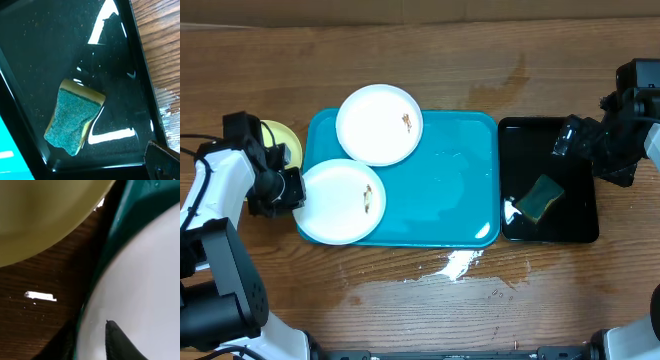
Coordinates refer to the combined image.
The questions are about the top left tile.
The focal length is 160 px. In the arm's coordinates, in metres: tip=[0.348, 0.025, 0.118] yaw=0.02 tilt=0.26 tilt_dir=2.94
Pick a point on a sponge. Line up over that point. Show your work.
Sponge: at (73, 120)
Going straight down, the gripper lands at: (92, 82)
Offset right in the picture ≈ -0.017 m
Offset up in the picture ≈ -0.042 m
Picture right, in the arm's axes = (cos(yaw), sin(yaw)) = (cos(0.02), sin(0.02)) = (1.000, 0.020)
Picture up, in the arm's axes = (-sin(yaw), cos(yaw)) = (-0.020, 1.000)
Move = offset right × picture right + offset up × picture up = -0.017 × (1.000, 0.020) + (-0.042) × (-0.020, 1.000) = (-0.016, -0.042) m
Target = tip + move = (0.348, 0.025) + (-0.016, -0.042) = (0.332, -0.017) m
Length of the move = √((-0.016)² + (-0.042)²) = 0.045 m
Already lined up (within 0.02 m)? 0.045 ≥ 0.02, so no
